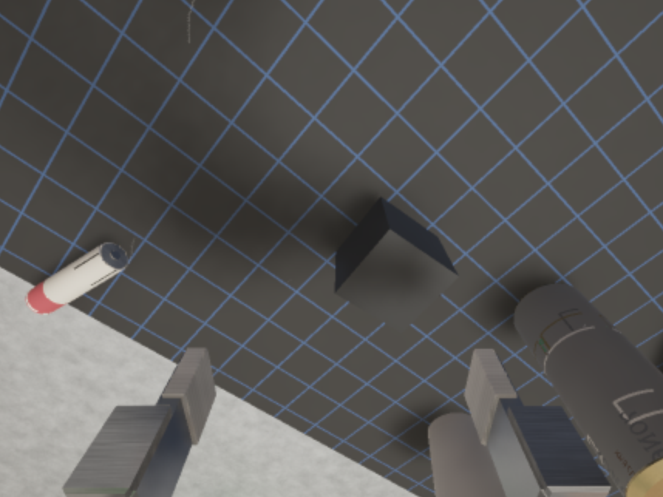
<question>Can you tell how much farther the camera is from the battery near (x=78, y=278) than from point (x=172, y=400) in centimetres?</question>
<answer>12.2 centimeters</answer>
<question>Can you tell how much farther the camera is from the cup near (x=462, y=466) than from the cube near (x=391, y=266) in centimetres?</question>
<answer>8.3 centimeters</answer>
<question>Check whether the distance from the camera to point (x=387, y=162) exceeds 30 centimeters. Write 1 for yes and 0 for no.</question>
<answer>0</answer>
